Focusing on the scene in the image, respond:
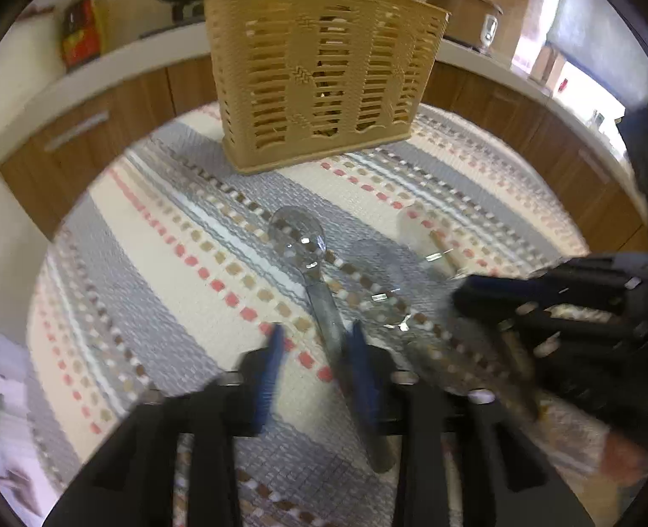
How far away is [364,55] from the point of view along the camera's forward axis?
0.446 feet

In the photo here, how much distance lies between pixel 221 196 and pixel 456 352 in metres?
0.186

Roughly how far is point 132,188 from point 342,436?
0.788 ft

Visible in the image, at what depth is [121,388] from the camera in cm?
10.0

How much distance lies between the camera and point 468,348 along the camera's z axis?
133 millimetres

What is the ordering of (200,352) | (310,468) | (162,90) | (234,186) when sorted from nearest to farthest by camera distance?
(310,468) → (200,352) → (234,186) → (162,90)

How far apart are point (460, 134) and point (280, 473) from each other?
1.204ft

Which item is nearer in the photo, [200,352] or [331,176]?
[200,352]

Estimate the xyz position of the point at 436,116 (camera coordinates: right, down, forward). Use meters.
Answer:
(0.151, -0.196, 0.283)

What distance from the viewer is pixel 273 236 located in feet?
0.526

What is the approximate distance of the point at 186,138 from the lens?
0.212 meters

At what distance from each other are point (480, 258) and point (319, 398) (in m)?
0.147

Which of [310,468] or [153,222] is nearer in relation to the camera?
[310,468]

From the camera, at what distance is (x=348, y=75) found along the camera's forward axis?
147 millimetres

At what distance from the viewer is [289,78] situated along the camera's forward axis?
135mm

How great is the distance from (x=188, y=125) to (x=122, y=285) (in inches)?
7.37

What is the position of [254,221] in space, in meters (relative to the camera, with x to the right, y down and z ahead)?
(-0.045, -0.028, 0.166)

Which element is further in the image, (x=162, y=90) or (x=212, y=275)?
(x=162, y=90)

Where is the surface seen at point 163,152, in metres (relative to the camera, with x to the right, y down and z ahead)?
(-0.154, -0.108, 0.200)

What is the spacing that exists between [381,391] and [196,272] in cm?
12.2

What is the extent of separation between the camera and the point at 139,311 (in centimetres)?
12.5

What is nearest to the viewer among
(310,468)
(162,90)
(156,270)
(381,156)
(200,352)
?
(310,468)

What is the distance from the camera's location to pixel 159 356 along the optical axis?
4.51 inches
